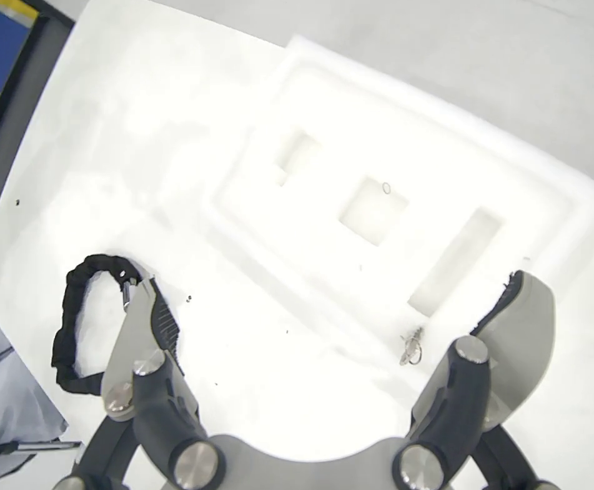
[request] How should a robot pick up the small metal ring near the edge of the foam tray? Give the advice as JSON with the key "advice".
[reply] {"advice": "Close the fingertips slowly around the ring and lift it straight up, without pressing hard on the tray."}
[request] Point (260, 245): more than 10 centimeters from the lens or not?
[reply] yes
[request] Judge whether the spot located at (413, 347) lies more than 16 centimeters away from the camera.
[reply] yes
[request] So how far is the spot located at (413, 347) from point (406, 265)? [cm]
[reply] 7 centimeters
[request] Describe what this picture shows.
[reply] A two-fingered gripper reaches over a white surface holding a white foam tray with cut-out recesses, a small metal ring with something attached, and a looped cord.
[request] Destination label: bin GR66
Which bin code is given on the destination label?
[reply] GR66
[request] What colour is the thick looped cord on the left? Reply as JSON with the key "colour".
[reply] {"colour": "black"}
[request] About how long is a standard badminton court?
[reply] A standard badminton court is about 13.4 metres long.
